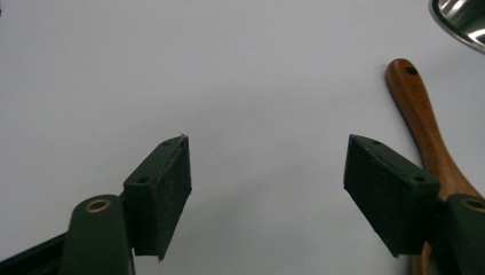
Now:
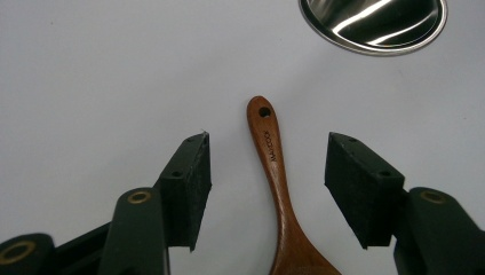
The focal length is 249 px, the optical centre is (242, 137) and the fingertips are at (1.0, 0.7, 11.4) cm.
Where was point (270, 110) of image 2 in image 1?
[416, 71]
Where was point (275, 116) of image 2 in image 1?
[419, 76]
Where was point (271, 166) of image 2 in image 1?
[422, 112]
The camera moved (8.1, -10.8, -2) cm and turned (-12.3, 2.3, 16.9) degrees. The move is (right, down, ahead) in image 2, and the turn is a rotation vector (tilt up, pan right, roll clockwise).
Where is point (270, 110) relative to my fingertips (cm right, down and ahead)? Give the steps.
In image 1: (416, 71)
Lens distortion: small
Corrected for the turn = (416, 71) rotated by (12.3, -2.3, -16.9) degrees = (383, -40)
Parallax in y = -40 - 110 = -150 px
Pixels from centre = -40 - 137 = -177 px
Depth = (focal length · move down - pixels from centre · move ahead) / parallax = (249 · (-10.8) - (-177) · (-2)) / (-150) = (-2689.2 - 354) / (-150) = -3043.2 / (-150) = 20.3 cm
Right of the camera = (x - centre x) · depth / focal length = (270 - 242) · 20.3 / 249 = 2.3 cm
Down from the camera = (y - centre y) · depth / focal length = (110 - 137) · 20.3 / 249 = -2.2 cm
Offset = (right, down, depth) - fingertips = (2.3, -2.2, 20.3) - (1.0, 0.7, 11.4) = (1.3, -2.9, 8.9) cm
Between the fingers? no
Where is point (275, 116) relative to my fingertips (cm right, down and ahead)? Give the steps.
In image 1: (419, 76)
Lens distortion: small
Corrected for the turn = (419, 76) rotated by (12.3, -2.3, -16.9) degrees = (387, -35)
Parallax in y = -35 - 116 = -151 px
Pixels from centre = -35 - 137 = -172 px
Depth = (focal length · move down - pixels from centre · move ahead) / parallax = (249 · (-10.8) - (-172) · (-2)) / (-151) = (-2689.2 - 344) / (-151) = -3033.2 / (-151) = 20.1 cm
Right of the camera = (x - centre x) · depth / focal length = (275 - 242) · 20.1 / 249 = 2.7 cm
Down from the camera = (y - centre y) · depth / focal length = (116 - 137) · 20.1 / 249 = -1.7 cm
Offset = (right, down, depth) - fingertips = (2.7, -1.7, 20.1) - (1.0, 0.7, 11.4) = (1.7, -2.4, 8.7) cm
Between the fingers? no
